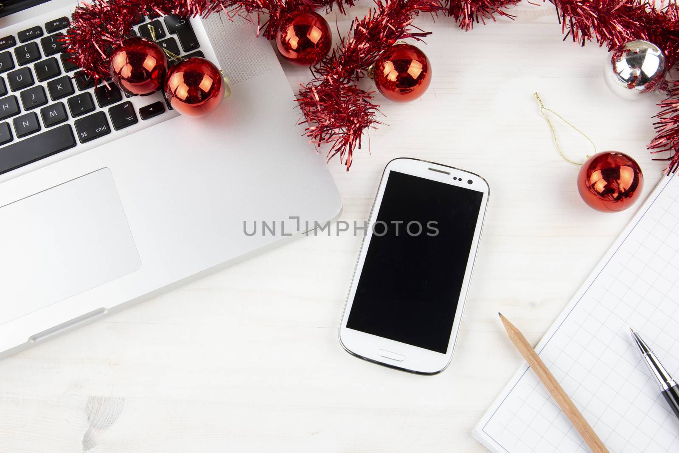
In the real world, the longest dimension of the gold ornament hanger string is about 5.8 cm.
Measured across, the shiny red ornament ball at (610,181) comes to 4.1 cm.
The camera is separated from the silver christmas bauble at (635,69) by 37.5 cm.
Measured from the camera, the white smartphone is 38.3 cm away.
